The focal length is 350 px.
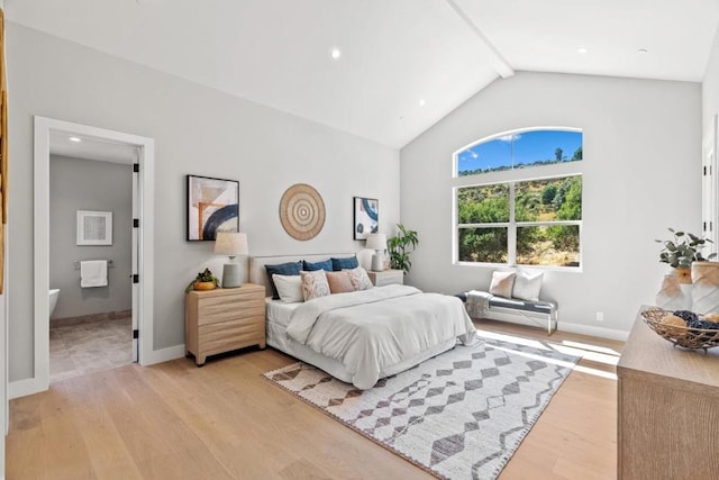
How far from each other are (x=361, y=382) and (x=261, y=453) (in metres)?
0.99

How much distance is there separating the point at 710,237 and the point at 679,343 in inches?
111

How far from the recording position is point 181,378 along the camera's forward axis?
3.25 meters

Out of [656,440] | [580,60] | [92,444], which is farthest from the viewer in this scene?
[580,60]

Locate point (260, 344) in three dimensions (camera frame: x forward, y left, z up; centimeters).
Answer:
(400, 114, -120)

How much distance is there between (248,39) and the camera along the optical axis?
11.7 ft

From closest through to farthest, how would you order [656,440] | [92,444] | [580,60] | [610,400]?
1. [656,440]
2. [92,444]
3. [610,400]
4. [580,60]

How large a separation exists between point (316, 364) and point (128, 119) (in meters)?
3.03

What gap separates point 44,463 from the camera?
6.73 ft

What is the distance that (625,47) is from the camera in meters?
3.43

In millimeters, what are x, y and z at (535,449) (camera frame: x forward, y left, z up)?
(2207, -1112, -1321)

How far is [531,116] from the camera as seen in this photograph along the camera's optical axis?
16.8 feet

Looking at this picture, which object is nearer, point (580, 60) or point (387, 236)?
point (580, 60)

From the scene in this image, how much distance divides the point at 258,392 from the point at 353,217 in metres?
3.34

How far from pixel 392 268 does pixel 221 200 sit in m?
3.30

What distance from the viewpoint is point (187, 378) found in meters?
3.25

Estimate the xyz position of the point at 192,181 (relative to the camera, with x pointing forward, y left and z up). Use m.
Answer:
(3.83, 1.83, 0.64)

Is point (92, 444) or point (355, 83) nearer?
point (92, 444)

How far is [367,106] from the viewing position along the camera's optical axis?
5.18 metres

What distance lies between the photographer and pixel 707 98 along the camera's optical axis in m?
3.25

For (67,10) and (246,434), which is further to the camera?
(67,10)

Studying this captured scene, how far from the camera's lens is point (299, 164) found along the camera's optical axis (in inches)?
195

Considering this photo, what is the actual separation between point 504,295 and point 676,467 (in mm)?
4258
